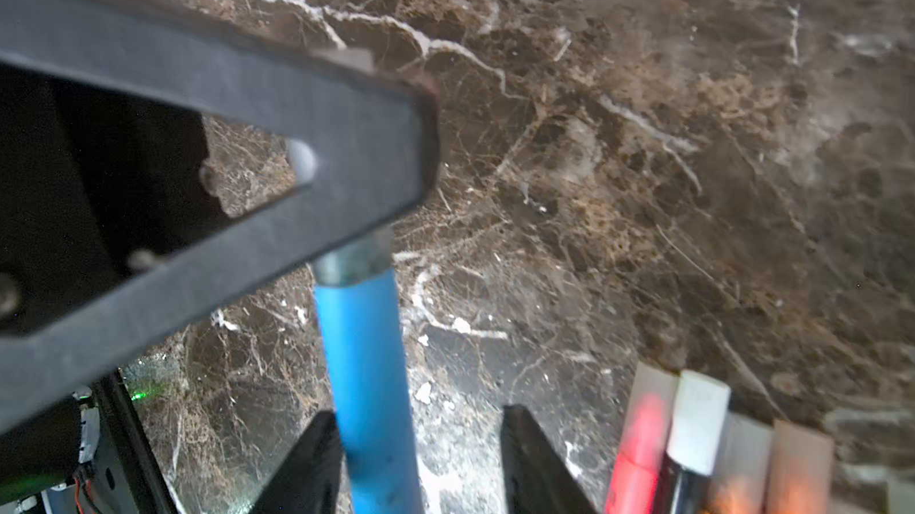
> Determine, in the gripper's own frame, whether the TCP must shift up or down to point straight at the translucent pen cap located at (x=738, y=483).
Down.
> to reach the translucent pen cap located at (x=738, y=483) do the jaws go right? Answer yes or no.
Yes.
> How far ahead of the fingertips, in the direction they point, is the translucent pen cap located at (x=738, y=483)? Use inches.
0.9 inches.
